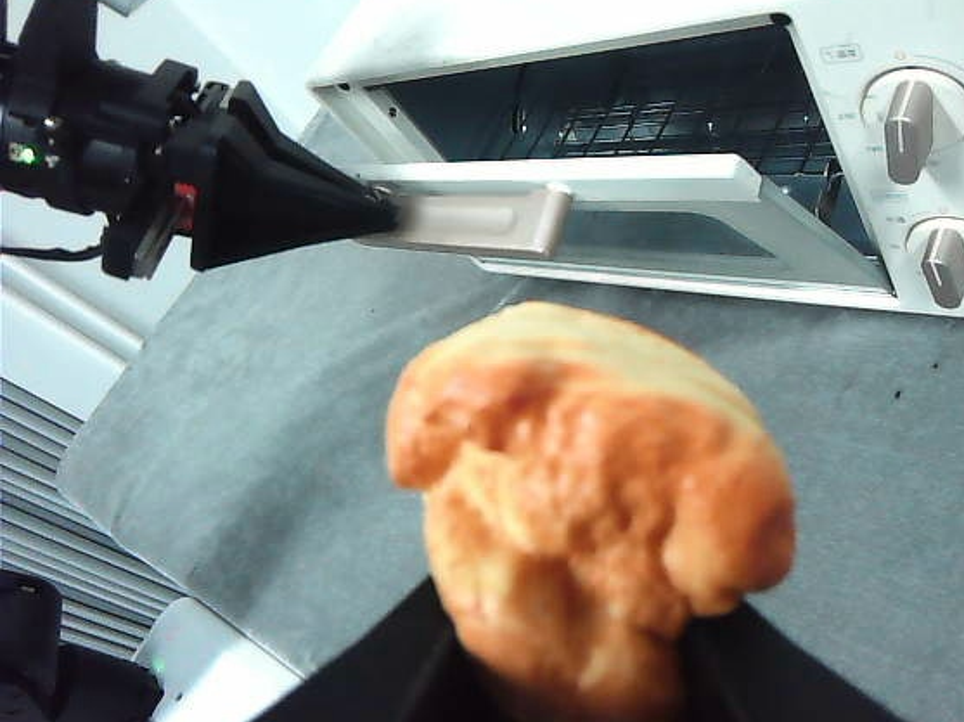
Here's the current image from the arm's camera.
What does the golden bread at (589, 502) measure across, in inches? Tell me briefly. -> The golden bread at (589, 502) measures 1.6 inches across.
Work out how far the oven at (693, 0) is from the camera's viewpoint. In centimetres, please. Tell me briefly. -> In camera coordinates, the oven at (693, 0) has a depth of 27.5 centimetres.
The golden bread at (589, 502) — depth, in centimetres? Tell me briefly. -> The golden bread at (589, 502) lies at roughly 7.9 centimetres from the camera.
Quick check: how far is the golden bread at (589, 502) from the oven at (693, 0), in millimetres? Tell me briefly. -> Between the golden bread at (589, 502) and the oven at (693, 0), the distance is 245 millimetres.
